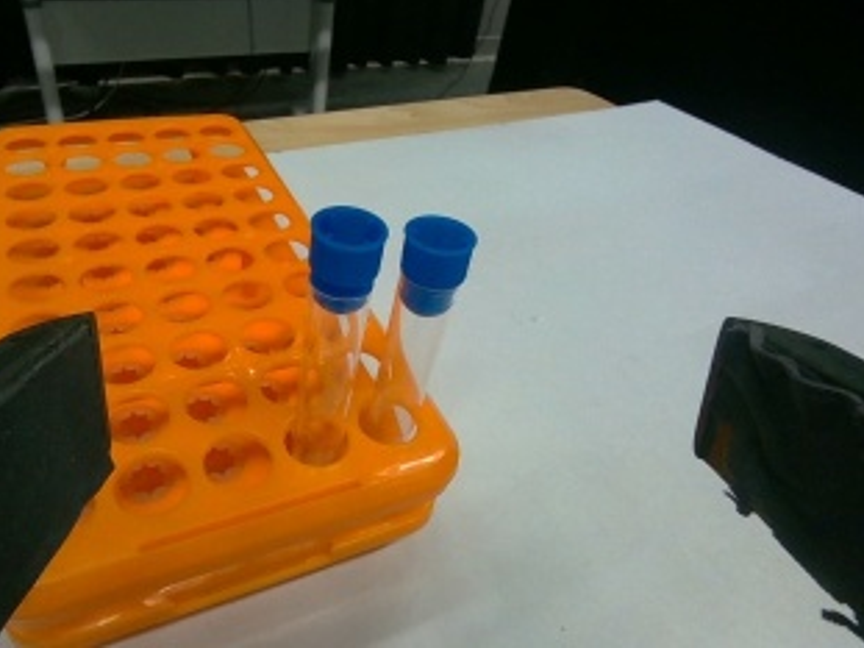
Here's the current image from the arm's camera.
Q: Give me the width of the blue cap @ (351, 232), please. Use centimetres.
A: 1.5 centimetres
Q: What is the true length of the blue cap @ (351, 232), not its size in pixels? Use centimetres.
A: 2.3 centimetres
